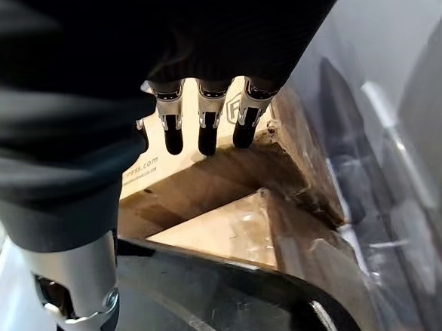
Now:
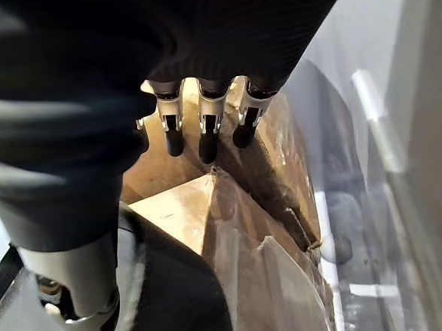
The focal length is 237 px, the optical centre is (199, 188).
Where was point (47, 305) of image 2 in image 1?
on the gripper
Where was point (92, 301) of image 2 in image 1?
on the gripper
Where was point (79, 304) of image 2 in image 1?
on the gripper
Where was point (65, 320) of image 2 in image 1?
on the gripper
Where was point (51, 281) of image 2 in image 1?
on the gripper
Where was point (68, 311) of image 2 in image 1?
on the gripper
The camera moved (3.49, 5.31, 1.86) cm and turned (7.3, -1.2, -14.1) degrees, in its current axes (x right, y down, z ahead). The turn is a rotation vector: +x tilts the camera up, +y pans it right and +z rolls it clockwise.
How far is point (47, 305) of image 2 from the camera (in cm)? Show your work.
Match in image 1: it moves with the camera, so can't triangulate
Depth by eye ≈ 7.2 cm
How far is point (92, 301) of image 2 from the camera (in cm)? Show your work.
Match in image 1: it moves with the camera, so can't triangulate
Depth by eye ≈ 7.0 cm
